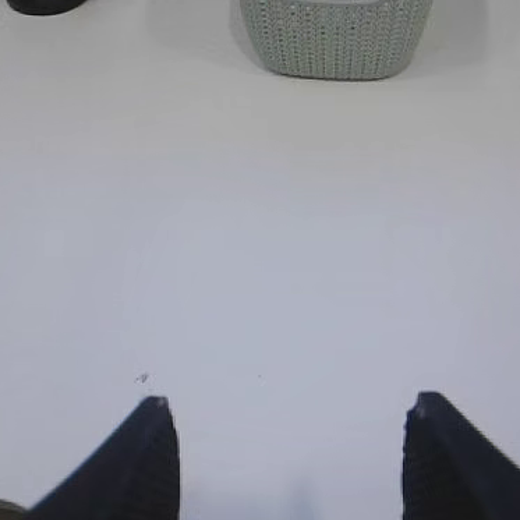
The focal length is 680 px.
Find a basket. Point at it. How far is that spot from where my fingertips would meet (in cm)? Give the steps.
Where the fingertips would meet: at (286, 414), depth ≈ 12.1 cm
Basket: at (335, 25), depth ≈ 48.6 cm
Ahead = object depth - fingertip depth = 48.6 - 12.1 = 36.5 cm
Right of the fingertips ≈ 3.1 cm
Down from the fingertips ≈ -19.9 cm
Distance = sqrt(ahead^2 + right^2 + down^2) = sqrt(36.5^2 + 3.1^2 + (-19.9)^2) = 41.7 cm
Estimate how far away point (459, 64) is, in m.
0.546
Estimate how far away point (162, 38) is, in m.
0.577
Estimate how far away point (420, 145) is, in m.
0.494
